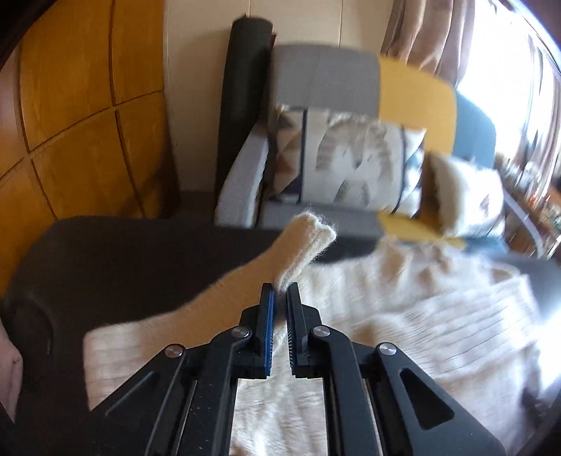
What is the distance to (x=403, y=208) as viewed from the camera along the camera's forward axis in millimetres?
638

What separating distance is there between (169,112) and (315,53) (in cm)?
78.5

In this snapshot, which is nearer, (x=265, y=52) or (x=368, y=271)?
(x=368, y=271)

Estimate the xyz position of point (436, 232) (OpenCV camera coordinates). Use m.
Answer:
(0.574, -0.002, 0.624)

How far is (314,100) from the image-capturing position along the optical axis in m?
0.618

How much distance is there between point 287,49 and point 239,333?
82.2cm

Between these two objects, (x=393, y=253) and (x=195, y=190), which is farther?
(x=195, y=190)

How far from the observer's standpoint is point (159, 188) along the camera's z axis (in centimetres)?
96.0

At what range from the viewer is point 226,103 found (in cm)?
69.2

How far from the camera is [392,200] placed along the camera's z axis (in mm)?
621

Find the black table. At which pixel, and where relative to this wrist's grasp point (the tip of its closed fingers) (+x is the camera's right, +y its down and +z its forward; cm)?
[123, 253], offset (-23.4, -0.4, 13.3)

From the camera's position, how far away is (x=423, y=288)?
0.210 metres

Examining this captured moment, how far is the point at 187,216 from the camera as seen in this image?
1.124 metres

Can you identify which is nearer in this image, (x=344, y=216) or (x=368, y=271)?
(x=368, y=271)

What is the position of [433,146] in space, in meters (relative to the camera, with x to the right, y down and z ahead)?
(0.606, -0.336, 0.625)

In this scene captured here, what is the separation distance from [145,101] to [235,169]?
0.688m

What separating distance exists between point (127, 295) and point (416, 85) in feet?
3.275

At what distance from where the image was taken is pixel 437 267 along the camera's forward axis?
9.13 inches
